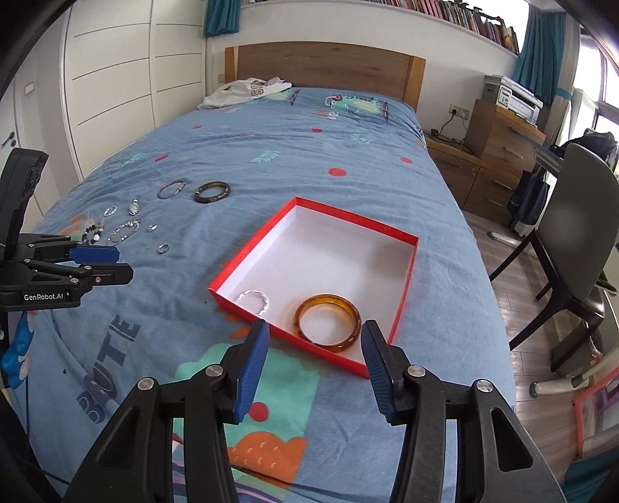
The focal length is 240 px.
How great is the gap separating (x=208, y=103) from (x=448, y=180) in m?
1.711

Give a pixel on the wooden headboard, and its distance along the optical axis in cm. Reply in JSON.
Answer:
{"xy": [325, 66], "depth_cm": 130.6}

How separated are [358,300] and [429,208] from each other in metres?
0.308

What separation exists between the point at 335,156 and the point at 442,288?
486mm

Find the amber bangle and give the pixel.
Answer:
(327, 323)

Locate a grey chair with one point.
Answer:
[580, 232]

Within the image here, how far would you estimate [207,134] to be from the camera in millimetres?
738

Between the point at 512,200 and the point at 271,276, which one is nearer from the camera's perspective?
the point at 271,276

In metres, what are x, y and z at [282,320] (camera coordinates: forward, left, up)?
(0.271, 0.037, -0.066)

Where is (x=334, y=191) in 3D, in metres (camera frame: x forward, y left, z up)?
(0.470, -0.040, 0.147)

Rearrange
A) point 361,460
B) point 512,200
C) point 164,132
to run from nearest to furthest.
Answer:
point 361,460, point 164,132, point 512,200

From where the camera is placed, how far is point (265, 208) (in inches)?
16.32

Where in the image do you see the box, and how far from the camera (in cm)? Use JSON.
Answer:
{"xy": [356, 219], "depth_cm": 34.9}

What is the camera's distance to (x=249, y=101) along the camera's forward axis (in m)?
1.195

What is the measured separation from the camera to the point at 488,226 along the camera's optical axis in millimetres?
1408

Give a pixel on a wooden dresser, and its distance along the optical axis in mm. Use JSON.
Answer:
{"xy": [499, 136], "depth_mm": 1040}

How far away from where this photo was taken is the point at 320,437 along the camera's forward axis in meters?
0.175

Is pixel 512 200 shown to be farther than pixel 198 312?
Yes

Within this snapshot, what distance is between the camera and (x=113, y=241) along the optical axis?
34.1 cm

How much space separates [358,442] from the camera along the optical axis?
172mm

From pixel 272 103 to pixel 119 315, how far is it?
4.586ft

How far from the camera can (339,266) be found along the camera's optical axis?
1.083 ft
